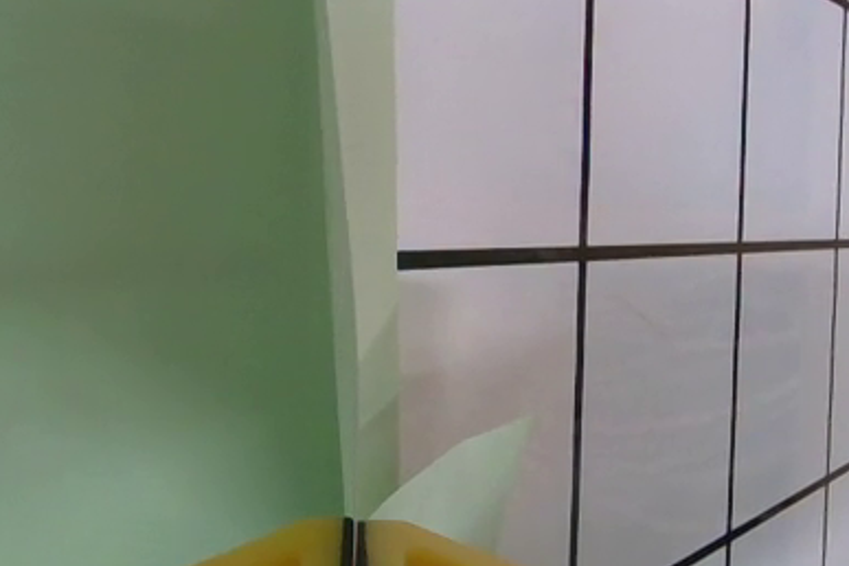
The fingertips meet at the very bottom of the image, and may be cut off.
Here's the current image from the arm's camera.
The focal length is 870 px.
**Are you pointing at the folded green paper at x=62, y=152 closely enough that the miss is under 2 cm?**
Nope.

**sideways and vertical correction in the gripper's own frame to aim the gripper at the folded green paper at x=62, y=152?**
4.3 cm to the left, 2.8 cm up.

